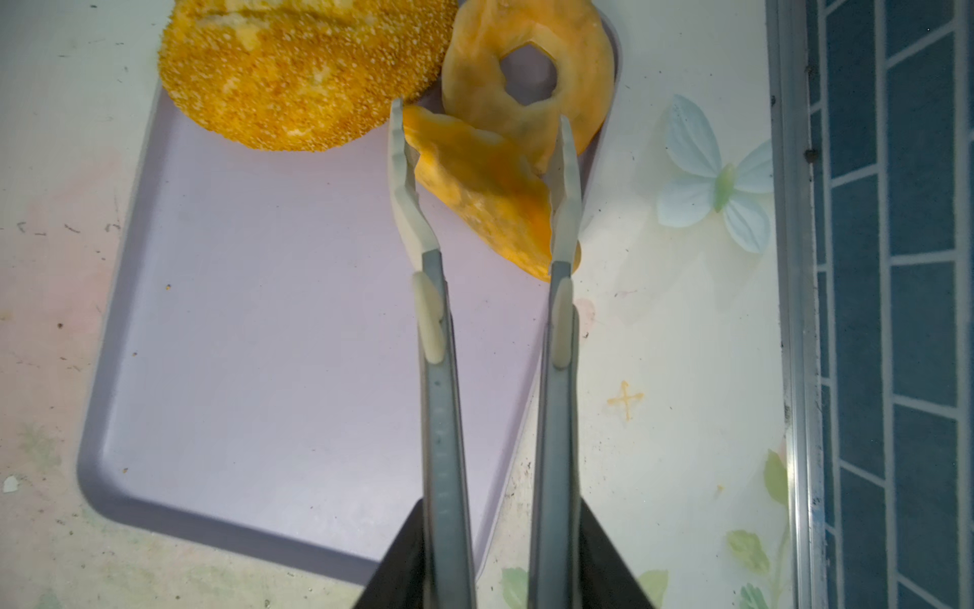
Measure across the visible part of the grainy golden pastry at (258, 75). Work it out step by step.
Actual size ≈ 15.1 cm
Endpoints: (160, 75), (437, 75)
Size in pixels = 437 − 160 = 277 px
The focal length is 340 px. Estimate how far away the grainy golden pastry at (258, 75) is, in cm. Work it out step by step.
Distance = focal length × actual size ÷ size in pixels = 340 × 15.1 ÷ 277 = 18.5 cm
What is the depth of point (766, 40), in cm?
23.7
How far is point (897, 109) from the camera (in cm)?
23.3
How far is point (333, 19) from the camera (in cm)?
16.7
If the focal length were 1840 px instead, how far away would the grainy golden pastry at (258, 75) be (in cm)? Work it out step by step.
Distance = focal length × actual size ÷ size in pixels = 1840 × 15.1 ÷ 277 = 100.3 cm
